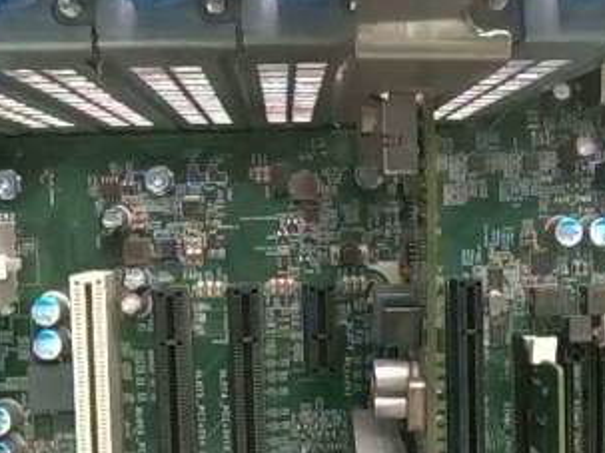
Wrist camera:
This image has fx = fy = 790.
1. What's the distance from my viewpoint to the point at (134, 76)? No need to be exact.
Approximately 13 centimetres.
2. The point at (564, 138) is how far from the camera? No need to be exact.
Approximately 22 centimetres.
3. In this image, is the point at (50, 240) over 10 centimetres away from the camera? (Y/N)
Y.
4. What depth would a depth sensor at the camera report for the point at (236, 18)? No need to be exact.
Approximately 11 centimetres.
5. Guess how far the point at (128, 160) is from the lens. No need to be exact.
Approximately 22 centimetres.
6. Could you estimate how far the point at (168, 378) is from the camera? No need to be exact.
Approximately 22 centimetres.
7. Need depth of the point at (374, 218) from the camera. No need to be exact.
Approximately 22 centimetres.
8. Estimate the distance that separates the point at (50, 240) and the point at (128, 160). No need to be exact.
Approximately 3 centimetres.
